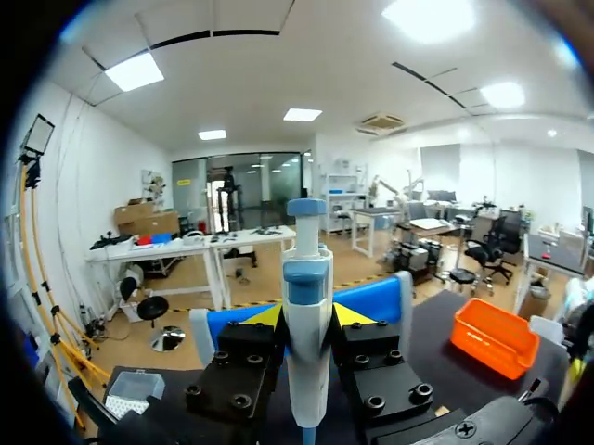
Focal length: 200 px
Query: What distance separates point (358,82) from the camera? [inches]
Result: Around 79.0 inches.
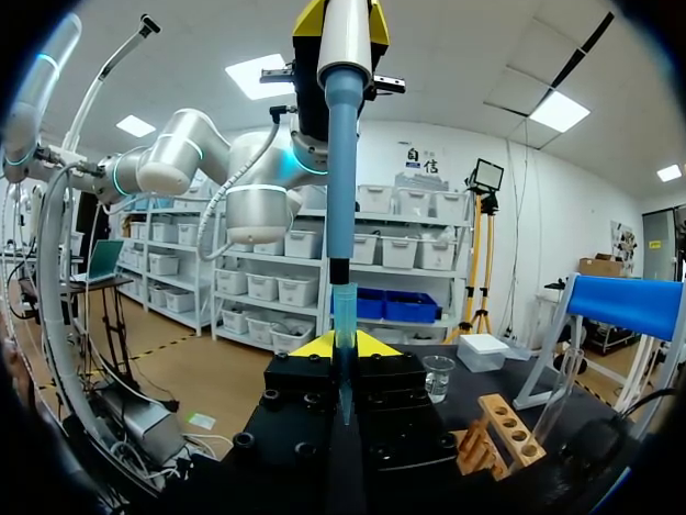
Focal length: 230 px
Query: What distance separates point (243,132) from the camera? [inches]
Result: Around 104.9 inches.
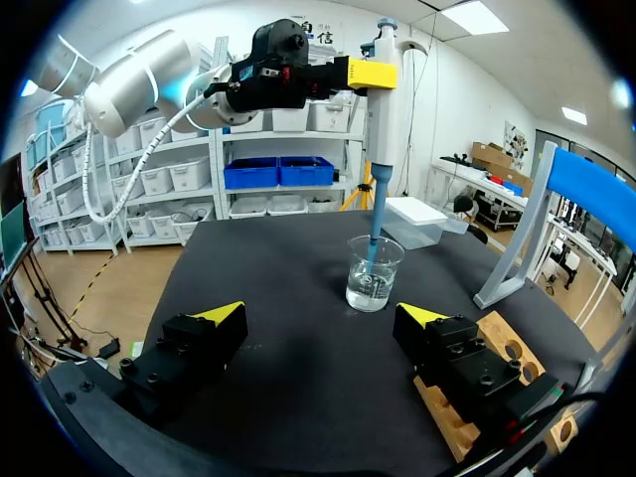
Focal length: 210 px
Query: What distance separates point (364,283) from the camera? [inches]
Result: Around 9.2 inches.
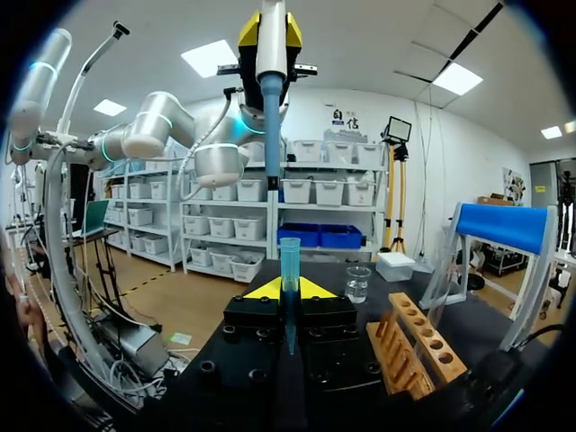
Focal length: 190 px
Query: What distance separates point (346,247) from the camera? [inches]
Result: Around 70.3 inches.
